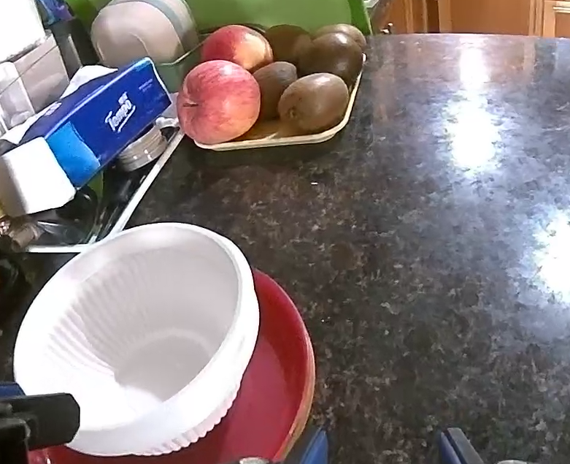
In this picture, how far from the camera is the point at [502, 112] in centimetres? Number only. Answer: 49.0
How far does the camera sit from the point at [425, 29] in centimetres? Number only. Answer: 246.9
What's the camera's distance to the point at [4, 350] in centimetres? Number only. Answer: 40.7
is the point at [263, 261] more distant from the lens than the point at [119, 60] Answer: no
